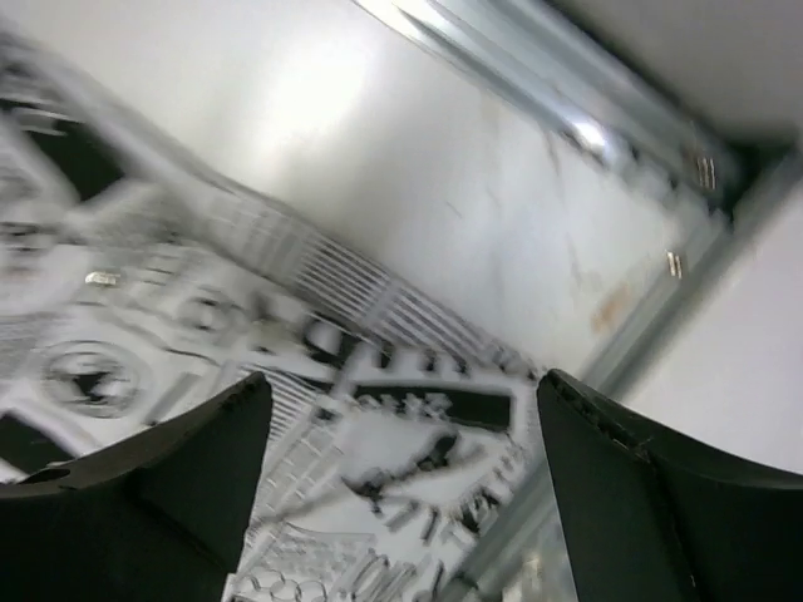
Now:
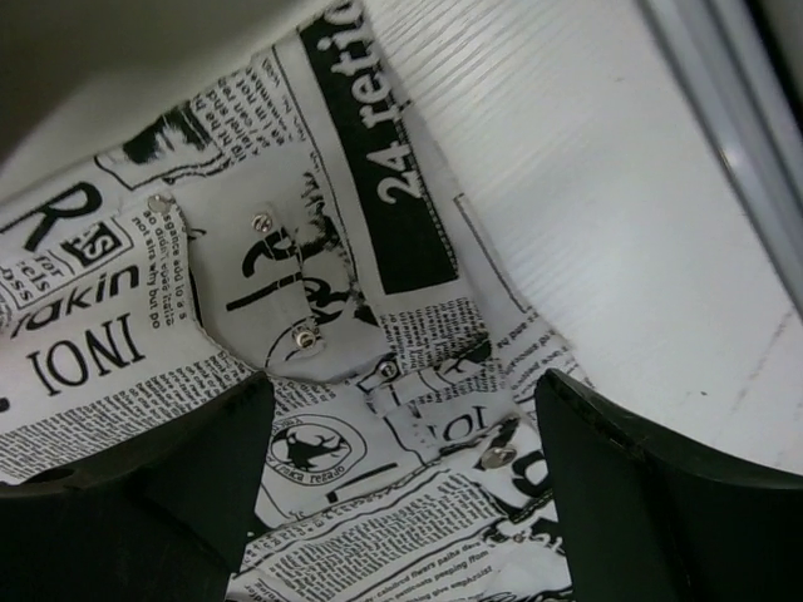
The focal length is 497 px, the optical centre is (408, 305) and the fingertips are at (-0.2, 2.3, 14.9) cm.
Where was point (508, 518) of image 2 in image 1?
[326, 394]
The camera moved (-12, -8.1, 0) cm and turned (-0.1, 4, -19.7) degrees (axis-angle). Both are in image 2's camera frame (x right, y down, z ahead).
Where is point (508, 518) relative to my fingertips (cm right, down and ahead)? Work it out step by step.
Match in image 1: (326, 394)
Lens distortion: small
Without the rotation = (326, 394) rotated by (0.1, -4, 19.7) degrees = (265, 355)
Shift in x = 265 - 508 = -243 px
Pixels from centre = 265 - 408 = -143 px
Depth = (focal length · move right - pixels from centre · move ahead) / shift = (497 · (-12) - (-143) · 0) / (-243) = (-5964 - 0) / (-243) = -5964 / (-243) = 24.5 cm
Right of the camera = (x - centre x) · depth / focal length = (508 - 408) · 24.5 / 497 = 4.9 cm
Down from the camera = (y - centre y) · depth / focal length = (518 - 305) · 24.5 / 497 = 10.5 cm
Offset = (right, down, depth) - fingertips = (4.9, 10.5, 24.5) - (-0.2, 2.3, 14.9) = (5.1, 8.2, 9.6) cm
If I closed now, would that point be between the fingertips? no
